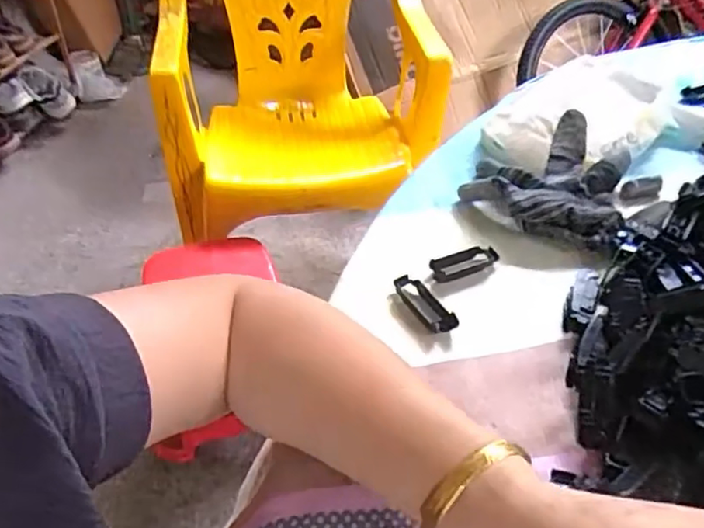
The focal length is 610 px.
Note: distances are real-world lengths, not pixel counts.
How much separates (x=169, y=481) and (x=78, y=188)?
4.133 feet

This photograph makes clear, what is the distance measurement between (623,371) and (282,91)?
1.361 meters

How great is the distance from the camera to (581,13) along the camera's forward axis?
1833 millimetres

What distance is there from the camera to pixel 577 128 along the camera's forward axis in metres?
0.490

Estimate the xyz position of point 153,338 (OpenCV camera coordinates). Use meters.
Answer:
(-0.108, 0.041, 0.327)

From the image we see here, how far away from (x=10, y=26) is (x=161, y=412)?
249.3 centimetres

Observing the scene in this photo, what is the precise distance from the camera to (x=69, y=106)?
2298 millimetres

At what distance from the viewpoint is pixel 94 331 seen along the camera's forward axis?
273 millimetres

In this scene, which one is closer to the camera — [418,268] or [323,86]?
[418,268]

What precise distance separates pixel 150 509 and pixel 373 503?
37.45 inches

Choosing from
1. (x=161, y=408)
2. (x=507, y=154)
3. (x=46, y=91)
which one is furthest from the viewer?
(x=46, y=91)

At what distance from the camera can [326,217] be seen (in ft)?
5.210

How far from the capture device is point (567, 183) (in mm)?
480

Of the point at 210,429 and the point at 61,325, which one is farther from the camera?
the point at 210,429

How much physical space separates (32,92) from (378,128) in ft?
4.866

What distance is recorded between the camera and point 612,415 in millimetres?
333

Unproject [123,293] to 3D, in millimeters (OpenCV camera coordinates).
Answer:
(-126, 16, 332)

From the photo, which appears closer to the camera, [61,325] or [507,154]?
[61,325]

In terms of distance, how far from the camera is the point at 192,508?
110.4 cm

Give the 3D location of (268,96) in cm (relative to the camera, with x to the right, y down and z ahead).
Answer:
(-21.6, -43.5, 158.0)

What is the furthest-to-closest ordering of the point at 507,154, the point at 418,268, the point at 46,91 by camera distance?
the point at 46,91 > the point at 507,154 > the point at 418,268

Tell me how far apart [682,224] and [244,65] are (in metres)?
1.321

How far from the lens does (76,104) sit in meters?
2.346
